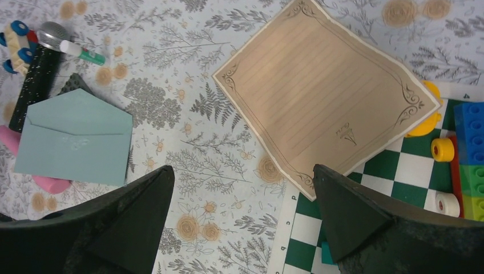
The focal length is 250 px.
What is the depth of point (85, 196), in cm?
47.2
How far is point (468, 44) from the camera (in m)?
0.293
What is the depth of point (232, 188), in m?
0.379
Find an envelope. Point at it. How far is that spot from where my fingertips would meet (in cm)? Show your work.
Where the fingertips would meet: at (243, 170), depth ≈ 14.9 cm
Envelope: at (77, 129), depth ≈ 45.3 cm
Forward = object depth − fingertip depth = 45.3 − 14.9 = 30.4 cm
Right of the fingertips ≈ -30.8 cm
Down from the fingertips ≈ -3.7 cm
Total distance = √(forward² + right² + down²) = √(30.4² + (-30.8)² + (-3.7)²) = 43.4 cm
